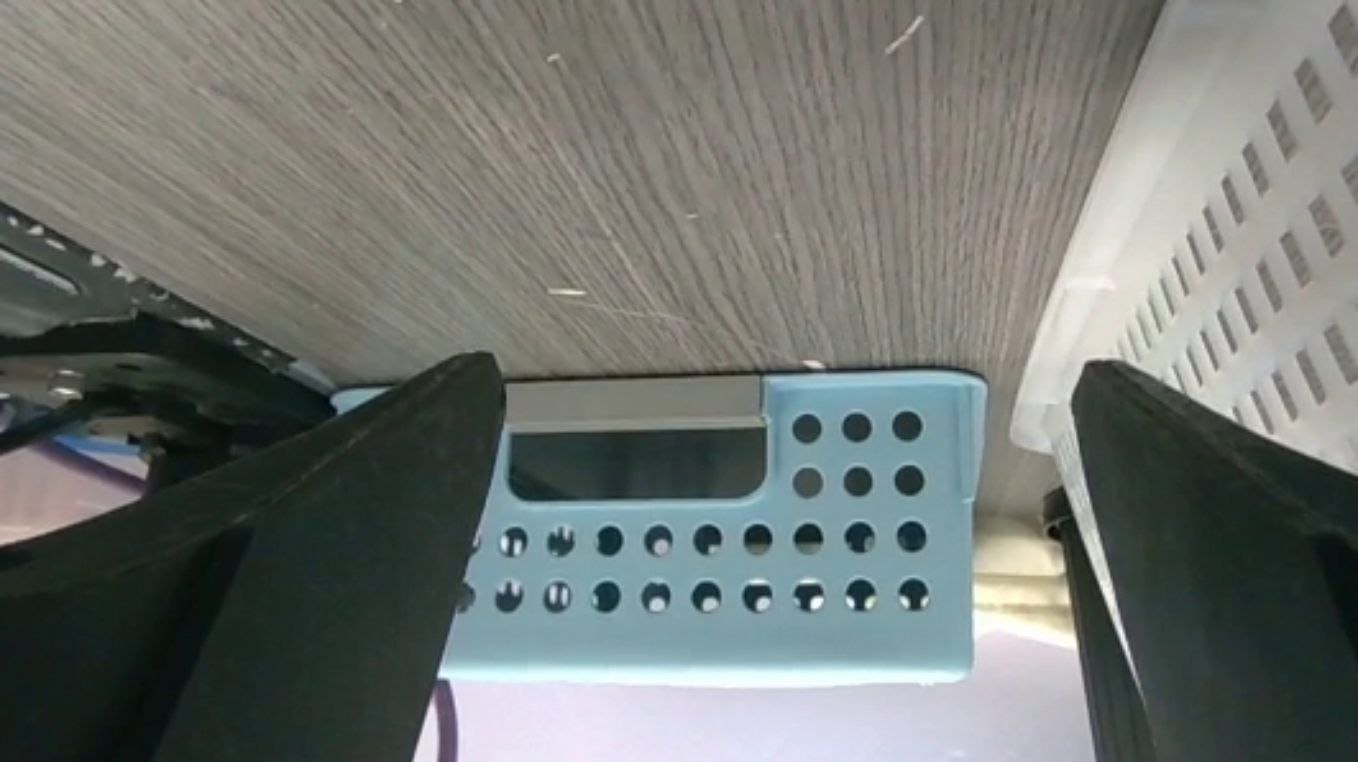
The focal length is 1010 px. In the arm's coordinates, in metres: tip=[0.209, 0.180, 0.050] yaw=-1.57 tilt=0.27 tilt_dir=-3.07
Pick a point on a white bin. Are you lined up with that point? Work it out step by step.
White bin: at (1356, 231)
Where the gripper would land: (782, 128)
Offset right in the image ~ 0.072 m
Offset up in the image ~ 0.030 m (measured parallel to the ground, though from here the point appears below the landing spot)
Image right, in the arm's axes = (cos(yaw), sin(yaw)) = (cos(-1.57), sin(-1.57)) = (0.001, -1.000)
Image up, in the arm's axes = (-sin(yaw), cos(yaw)) = (1.000, 0.001)
Move = offset right * image right + offset up * image up = 0.072 * (0.001, -1.000) + 0.030 * (1.000, 0.001) = (0.030, -0.072) m
Target = tip + move = (0.209, 0.180) + (0.030, -0.072) = (0.239, 0.108) m
Distance to move = sqrt(0.030**2 + (-0.072)**2) = 0.078 m
Lined up (within 0.02 m)? 0.078 >= 0.02, so no
